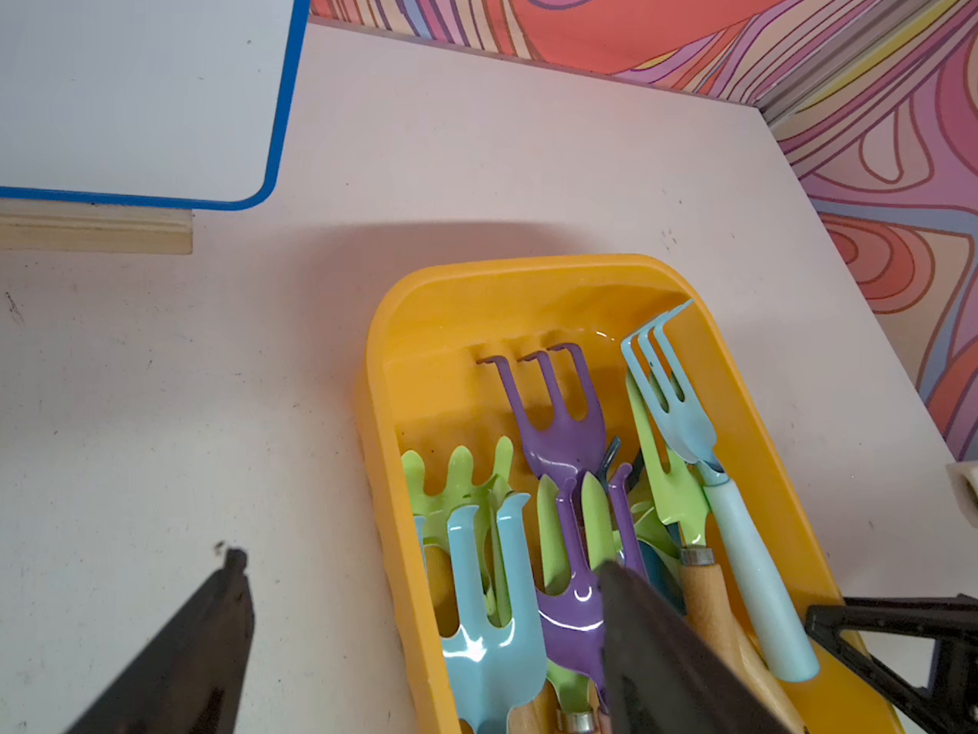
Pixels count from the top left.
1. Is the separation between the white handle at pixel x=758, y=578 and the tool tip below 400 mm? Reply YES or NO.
YES
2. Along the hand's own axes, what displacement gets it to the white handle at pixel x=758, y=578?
191 mm to the right, 170 mm down, 131 mm forward
